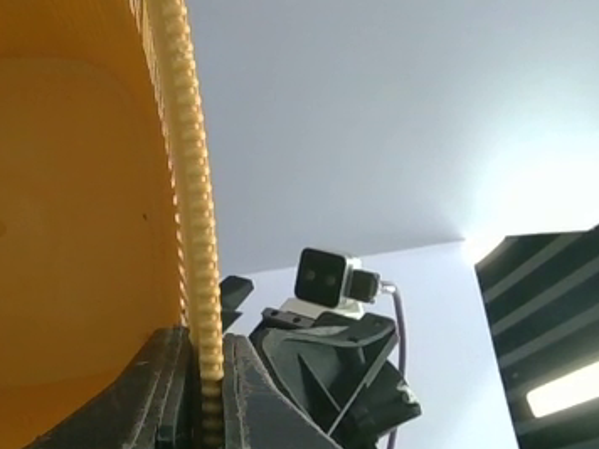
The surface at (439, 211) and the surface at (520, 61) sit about 13.8in from each other.
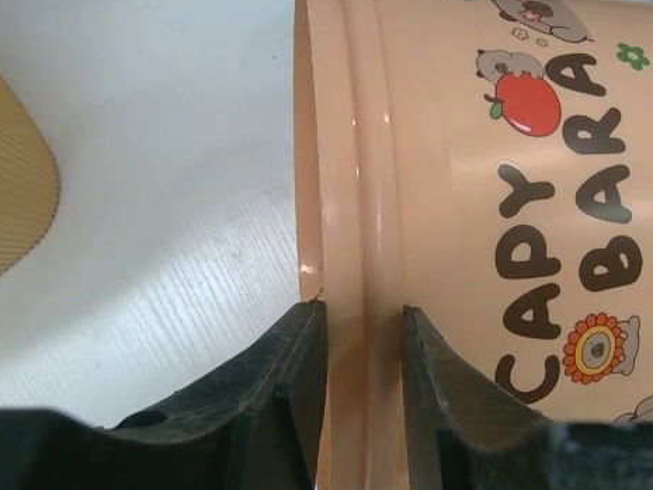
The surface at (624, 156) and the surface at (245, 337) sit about 10.8in from each other.
